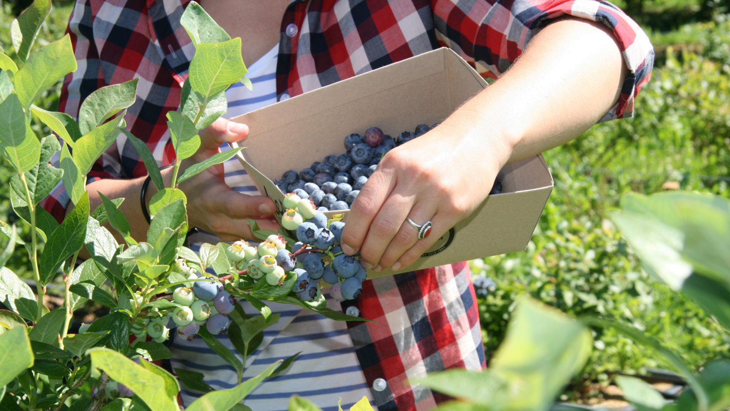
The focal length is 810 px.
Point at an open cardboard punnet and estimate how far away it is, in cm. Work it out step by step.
Location: (397, 114)
Edge pixels: (233, 118), (546, 199)
Span in pixels = √((546 - 233)² + (199 - 118)²) = 323 px
Actual span ≈ 25.0 cm
Depth = focal length · actual span / span in pixels = 810 · 25.0 / 323 = 62.7 cm
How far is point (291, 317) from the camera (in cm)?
63.9
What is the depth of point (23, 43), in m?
0.397
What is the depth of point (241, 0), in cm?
69.6
